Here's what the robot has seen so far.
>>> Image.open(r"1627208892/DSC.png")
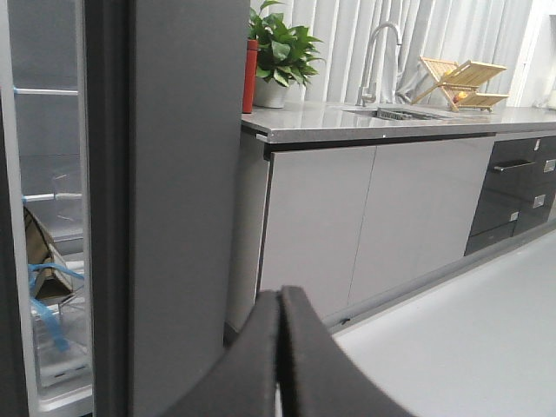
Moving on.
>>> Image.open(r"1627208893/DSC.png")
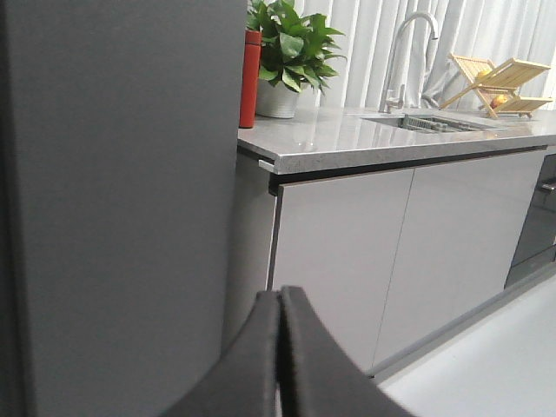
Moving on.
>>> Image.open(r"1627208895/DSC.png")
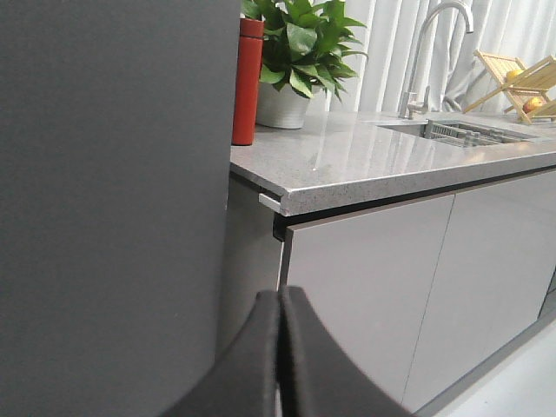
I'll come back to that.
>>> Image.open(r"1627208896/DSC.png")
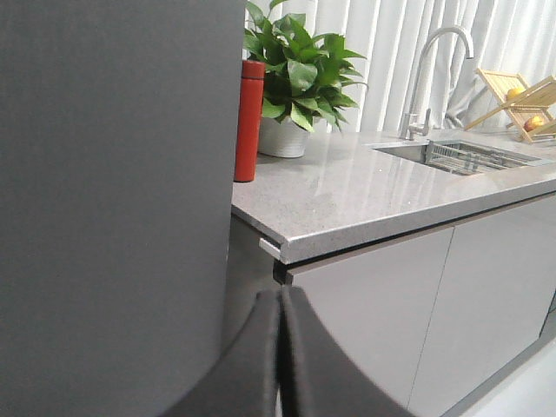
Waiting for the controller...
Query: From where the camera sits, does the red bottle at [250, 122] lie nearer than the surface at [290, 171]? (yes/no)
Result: yes
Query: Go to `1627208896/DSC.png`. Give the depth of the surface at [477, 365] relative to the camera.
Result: 1.35 m
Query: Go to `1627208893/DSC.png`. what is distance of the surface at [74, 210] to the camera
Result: 0.57 m
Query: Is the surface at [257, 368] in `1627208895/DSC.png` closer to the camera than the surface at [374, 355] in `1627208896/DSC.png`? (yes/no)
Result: yes
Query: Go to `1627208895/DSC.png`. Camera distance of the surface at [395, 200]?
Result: 0.83 m
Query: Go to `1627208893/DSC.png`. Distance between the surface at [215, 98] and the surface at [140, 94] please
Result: 0.13 m
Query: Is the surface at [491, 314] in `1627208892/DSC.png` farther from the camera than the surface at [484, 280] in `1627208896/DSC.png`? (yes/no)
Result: yes
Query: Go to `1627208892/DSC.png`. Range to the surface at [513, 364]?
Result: 1.80 m
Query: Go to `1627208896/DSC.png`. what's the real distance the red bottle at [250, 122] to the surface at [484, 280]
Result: 0.79 m
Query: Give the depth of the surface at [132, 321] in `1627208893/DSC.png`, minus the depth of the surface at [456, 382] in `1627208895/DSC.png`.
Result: -0.65 m
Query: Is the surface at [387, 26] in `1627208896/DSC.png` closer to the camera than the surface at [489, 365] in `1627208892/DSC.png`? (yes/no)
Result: yes
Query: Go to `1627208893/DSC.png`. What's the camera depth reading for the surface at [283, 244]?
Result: 0.98 m
